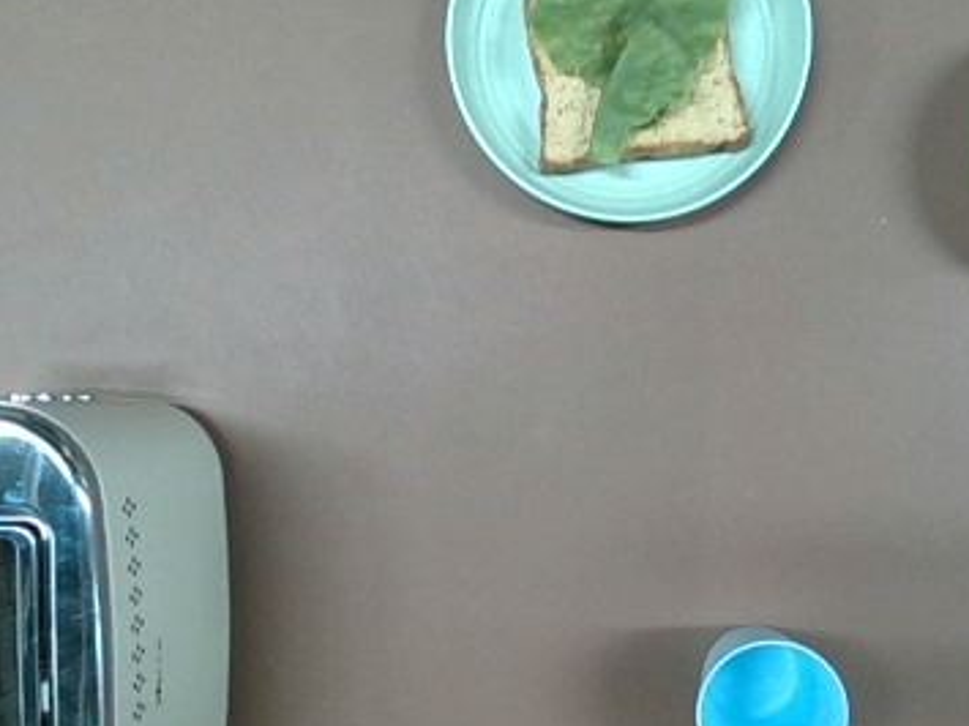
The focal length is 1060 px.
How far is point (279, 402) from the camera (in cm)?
61.3
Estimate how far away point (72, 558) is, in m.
0.440
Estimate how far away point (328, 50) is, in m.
0.600
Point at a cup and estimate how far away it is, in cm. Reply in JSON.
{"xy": [771, 705], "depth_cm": 61.5}
